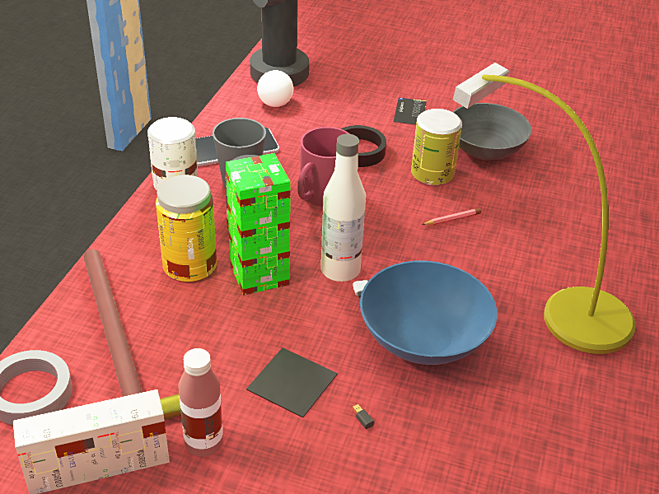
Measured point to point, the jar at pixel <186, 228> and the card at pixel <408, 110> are 0.61 m apart.
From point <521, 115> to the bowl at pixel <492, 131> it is 0.06 m.
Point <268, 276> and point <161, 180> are 0.28 m apart.
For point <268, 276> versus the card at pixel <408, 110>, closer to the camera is point <268, 276>.
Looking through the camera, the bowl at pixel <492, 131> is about 1.69 m away.
